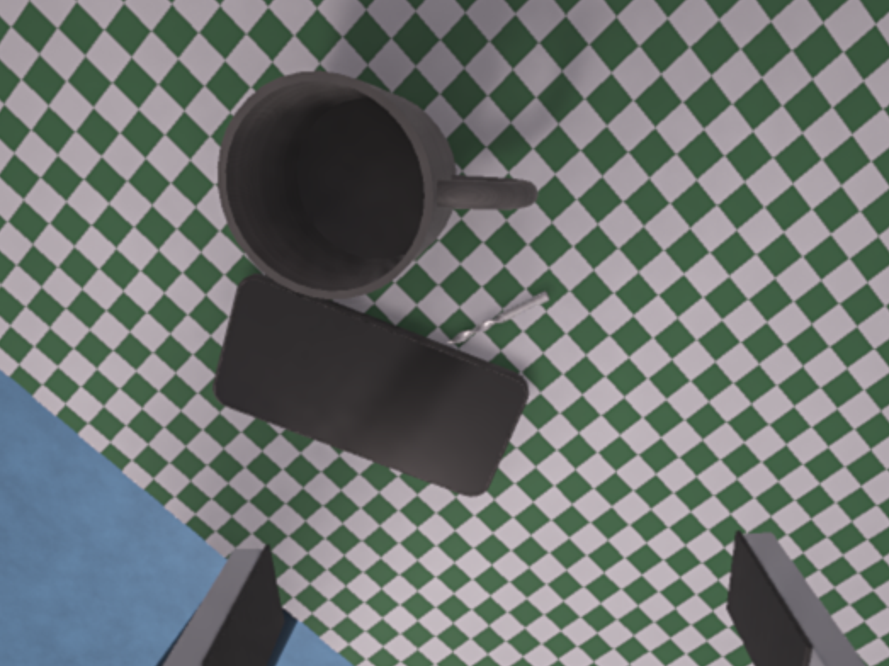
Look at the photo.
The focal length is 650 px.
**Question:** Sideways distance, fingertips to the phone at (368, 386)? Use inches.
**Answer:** 2.5 inches to the left

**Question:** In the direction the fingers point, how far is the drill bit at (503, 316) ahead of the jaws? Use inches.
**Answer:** 7.8 inches

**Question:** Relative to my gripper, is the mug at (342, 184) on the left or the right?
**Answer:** left

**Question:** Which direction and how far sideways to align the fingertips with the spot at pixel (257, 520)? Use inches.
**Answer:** 5.3 inches to the left

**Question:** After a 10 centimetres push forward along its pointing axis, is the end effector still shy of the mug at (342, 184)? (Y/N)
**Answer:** Y

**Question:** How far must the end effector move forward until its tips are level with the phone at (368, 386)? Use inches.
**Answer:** 7.8 inches

